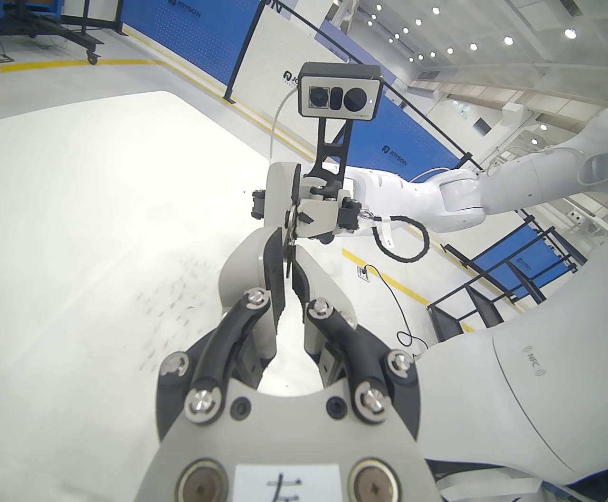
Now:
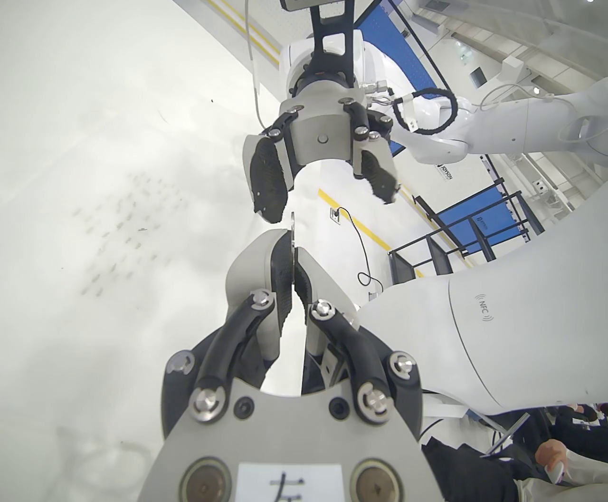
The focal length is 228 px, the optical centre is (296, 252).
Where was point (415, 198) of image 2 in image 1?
[444, 247]
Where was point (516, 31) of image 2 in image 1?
[508, 80]
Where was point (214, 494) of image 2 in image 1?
on the gripper
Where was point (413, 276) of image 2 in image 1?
[460, 331]
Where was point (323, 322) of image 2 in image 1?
on the gripper
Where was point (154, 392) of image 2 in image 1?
hidden
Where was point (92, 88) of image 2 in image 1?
[153, 195]
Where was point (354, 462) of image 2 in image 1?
on the gripper
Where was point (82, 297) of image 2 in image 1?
[139, 372]
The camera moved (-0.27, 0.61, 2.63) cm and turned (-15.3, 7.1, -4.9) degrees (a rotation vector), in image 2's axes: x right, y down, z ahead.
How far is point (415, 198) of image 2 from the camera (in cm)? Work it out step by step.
In image 1: (444, 247)
Lens distortion: small
Corrected for the turn = (444, 247) rotated by (15.3, -7.1, 4.9) degrees = (413, 198)
Disparity in x = 413 − 415 = -2 px, too small to triangulate
Depth by eye ≈ 409.3 cm
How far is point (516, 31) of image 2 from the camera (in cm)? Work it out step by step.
In image 1: (508, 80)
Lens distortion: too large to triangulate
Depth by eye ≈ 347.9 cm
